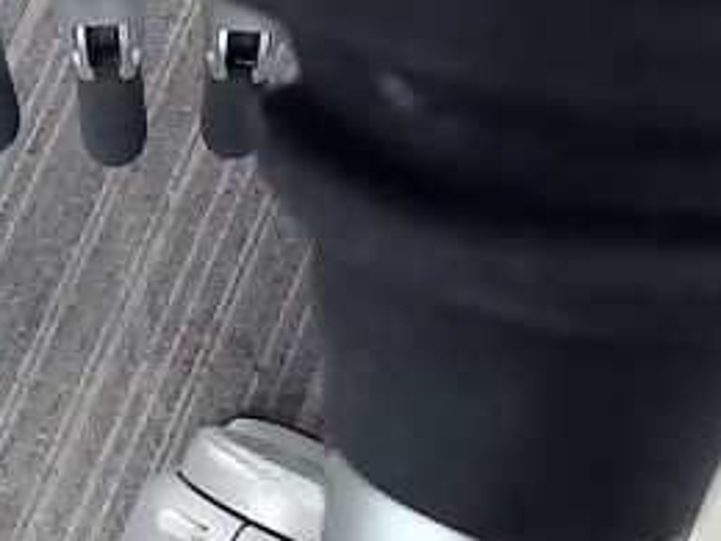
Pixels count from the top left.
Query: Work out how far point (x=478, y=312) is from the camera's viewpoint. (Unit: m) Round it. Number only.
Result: 0.07
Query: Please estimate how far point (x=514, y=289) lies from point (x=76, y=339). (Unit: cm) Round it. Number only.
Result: 55
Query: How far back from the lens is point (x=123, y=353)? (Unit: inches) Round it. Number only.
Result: 23
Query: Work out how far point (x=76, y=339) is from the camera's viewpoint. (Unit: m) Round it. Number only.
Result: 0.58
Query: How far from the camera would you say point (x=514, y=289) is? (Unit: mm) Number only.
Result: 71
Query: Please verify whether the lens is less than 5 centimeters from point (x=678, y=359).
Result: No
